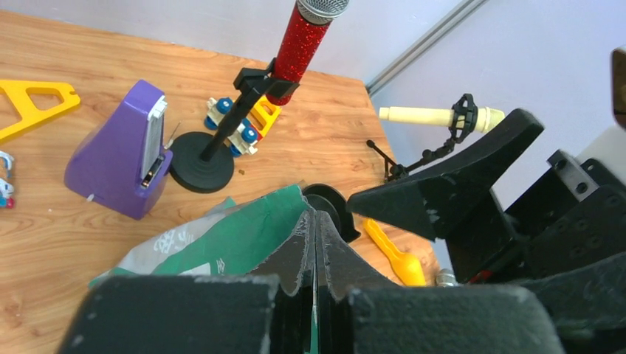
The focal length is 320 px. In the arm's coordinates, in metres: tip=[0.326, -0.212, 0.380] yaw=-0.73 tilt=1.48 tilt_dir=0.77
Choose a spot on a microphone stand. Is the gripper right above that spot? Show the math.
Microphone stand: at (203, 161)
Where the gripper would land: (153, 320)
Offset right in the image ≈ 0.009 m
Offset up in the image ≈ 0.237 m
Image right, in the arm's axes = (cos(yaw), sin(yaw)) = (cos(-0.73), sin(-0.73)) = (0.745, -0.667)
Image up, in the arm's axes = (-sin(yaw), cos(yaw)) = (0.667, 0.745)
Move = offset right * image right + offset up * image up = 0.009 * (0.745, -0.667) + 0.237 * (0.667, 0.745) = (0.165, 0.171) m
Target = tip + move = (0.326, -0.212) + (0.165, 0.171) = (0.491, -0.041) m
Distance to move = sqrt(0.165^2 + 0.171^2) = 0.238 m
Lined up (within 0.02 m)? 0.238 >= 0.02, so no
